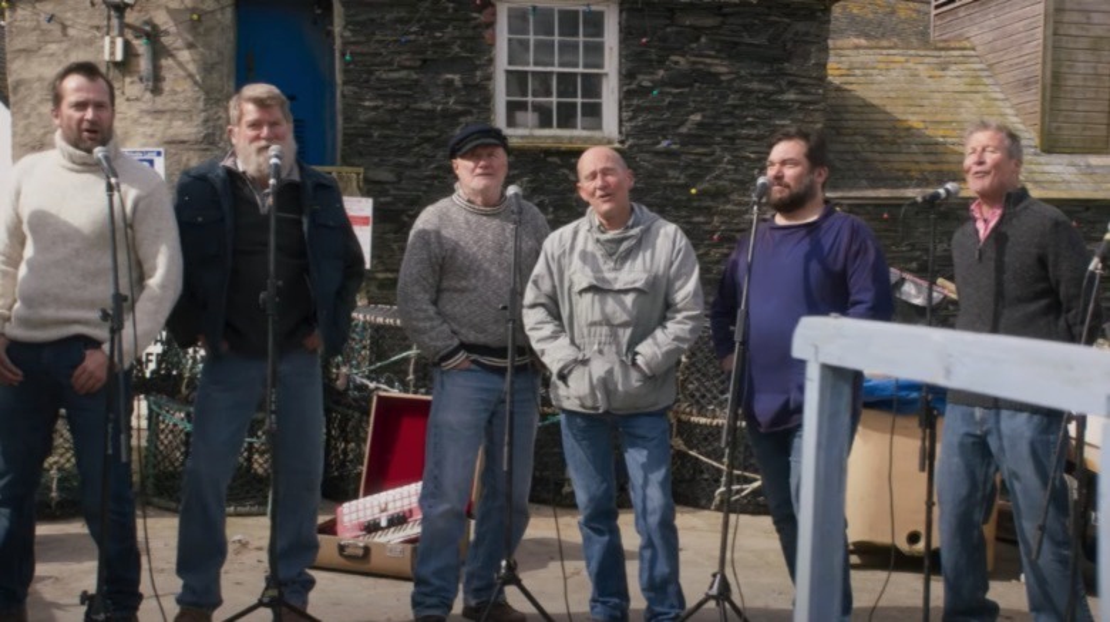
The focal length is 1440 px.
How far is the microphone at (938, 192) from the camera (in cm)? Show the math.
Edges: (915, 201), (960, 185)
Physical span across the line of sight ~ 15.7 cm
Apparent span = sqrt((960 - 915)**2 + (201 - 185)**2) = 48 px
Distance = focal length * physical span / apparent span = 1440 * 15.7 / 48 = 471.0 cm
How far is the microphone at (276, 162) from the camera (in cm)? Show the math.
Edges: (275, 144), (275, 183)
Physical span across the line of sight ~ 11.9 cm
Apparent span = 183 - 144 = 39 px
Distance = focal length * physical span / apparent span = 1440 * 11.9 / 39 = 439.4 cm
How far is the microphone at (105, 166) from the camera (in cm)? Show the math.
Edges: (99, 146), (116, 193)
Physical span across the line of sight ~ 15.1 cm
Apparent span = sqrt((116 - 99)**2 + (193 - 146)**2) = 50 px
Distance = focal length * physical span / apparent span = 1440 * 15.1 / 50 = 434.9 cm
